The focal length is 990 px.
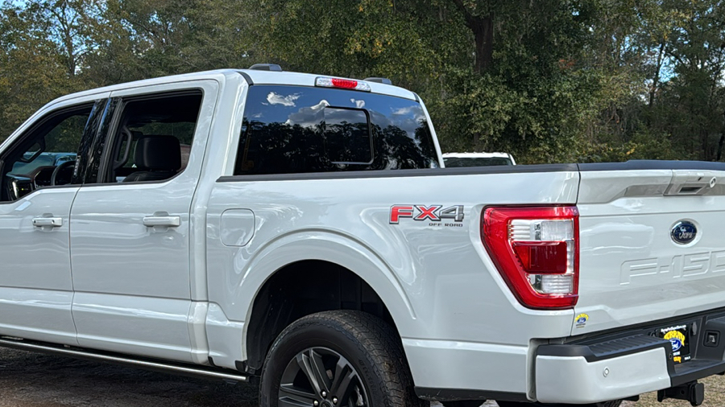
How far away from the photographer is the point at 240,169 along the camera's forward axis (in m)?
5.18

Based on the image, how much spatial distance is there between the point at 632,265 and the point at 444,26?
20.8 meters

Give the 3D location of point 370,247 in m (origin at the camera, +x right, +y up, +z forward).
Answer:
(0.03, -0.19, 4.29)

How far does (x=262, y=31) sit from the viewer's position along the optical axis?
25237 millimetres

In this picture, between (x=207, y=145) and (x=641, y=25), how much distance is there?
23225 millimetres

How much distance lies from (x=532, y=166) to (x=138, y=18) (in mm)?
63010

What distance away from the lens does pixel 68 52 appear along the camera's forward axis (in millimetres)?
55959

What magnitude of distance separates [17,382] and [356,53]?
1718 cm

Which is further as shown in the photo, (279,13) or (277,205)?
(279,13)

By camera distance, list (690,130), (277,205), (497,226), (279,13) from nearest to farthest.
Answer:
(497,226), (277,205), (279,13), (690,130)

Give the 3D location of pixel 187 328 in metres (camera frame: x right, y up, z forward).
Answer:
(-0.90, -0.64, 5.04)

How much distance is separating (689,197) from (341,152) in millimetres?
2034

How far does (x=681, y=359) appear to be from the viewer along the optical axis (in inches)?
171

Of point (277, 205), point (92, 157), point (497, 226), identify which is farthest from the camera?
point (92, 157)

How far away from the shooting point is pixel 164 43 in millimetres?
63723

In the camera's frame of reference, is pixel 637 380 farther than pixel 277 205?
No

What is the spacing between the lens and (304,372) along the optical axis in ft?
15.1

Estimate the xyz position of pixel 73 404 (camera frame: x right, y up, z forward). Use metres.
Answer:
(-1.88, -1.31, 6.38)

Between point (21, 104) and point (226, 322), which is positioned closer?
point (226, 322)

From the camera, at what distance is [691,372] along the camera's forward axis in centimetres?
427

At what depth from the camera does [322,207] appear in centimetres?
448

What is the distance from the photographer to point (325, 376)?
4.49 meters

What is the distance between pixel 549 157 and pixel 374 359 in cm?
2207
